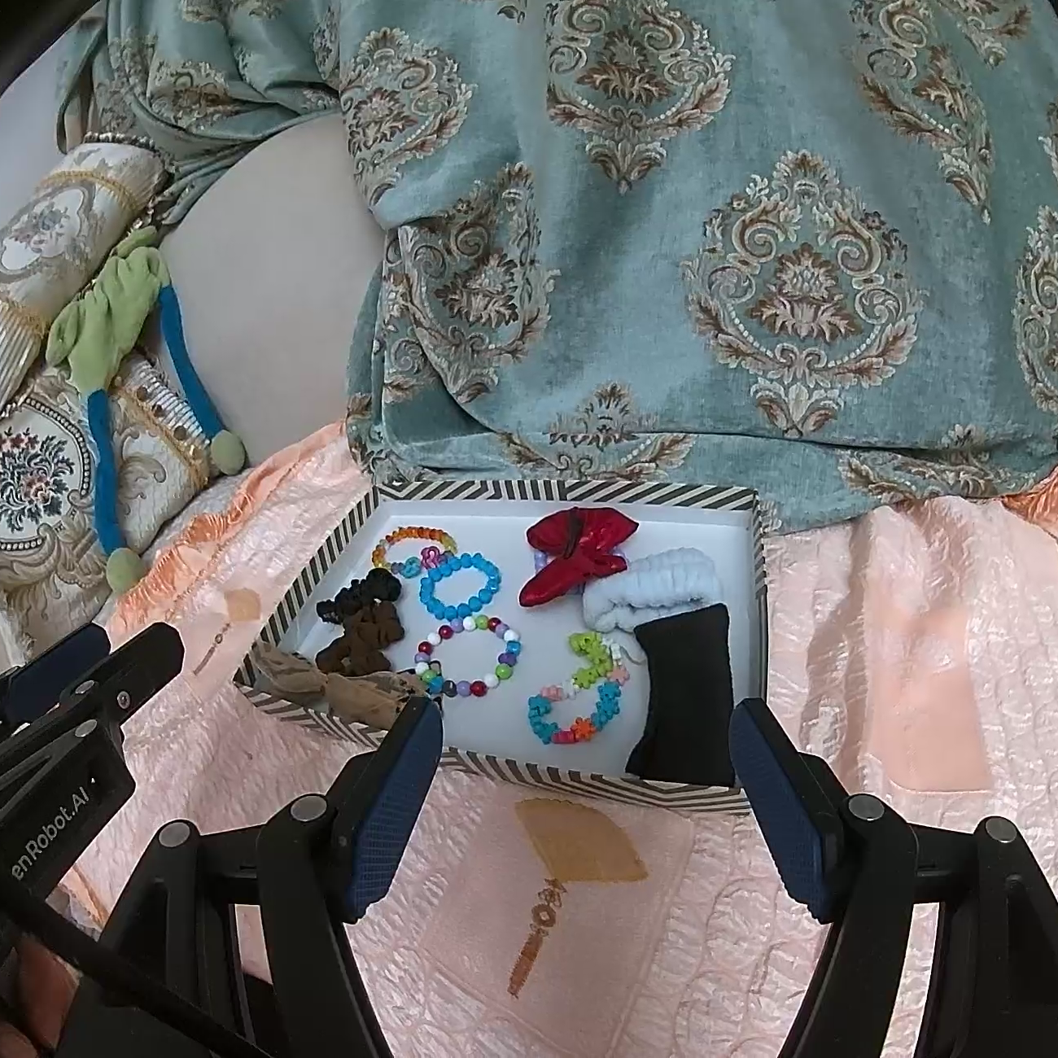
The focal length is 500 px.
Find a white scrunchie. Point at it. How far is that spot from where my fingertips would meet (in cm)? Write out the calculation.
Where the fingertips would meet: pixel (582, 715), depth ≈ 12.9 cm
White scrunchie: pixel (655, 589), depth ≈ 29.3 cm
Forward = object depth - fingertip depth = 29.3 - 12.9 = 16.4 cm
Right of the fingertips ≈ 4.4 cm
Down from the fingertips ≈ -2.9 cm
Straight-line distance = sqrt(forward^2 + right^2 + down^2) = sqrt(16.4^2 + 4.4^2 + (-2.9)^2) = 17.2 cm
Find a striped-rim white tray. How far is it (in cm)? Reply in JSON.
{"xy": [565, 490], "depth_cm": 38.7}
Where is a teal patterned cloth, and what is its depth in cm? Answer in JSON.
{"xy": [736, 243], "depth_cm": 34.5}
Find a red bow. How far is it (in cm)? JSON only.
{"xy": [574, 554], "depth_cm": 31.5}
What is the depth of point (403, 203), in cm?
35.6
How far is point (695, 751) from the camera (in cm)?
22.1
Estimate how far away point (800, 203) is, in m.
0.313
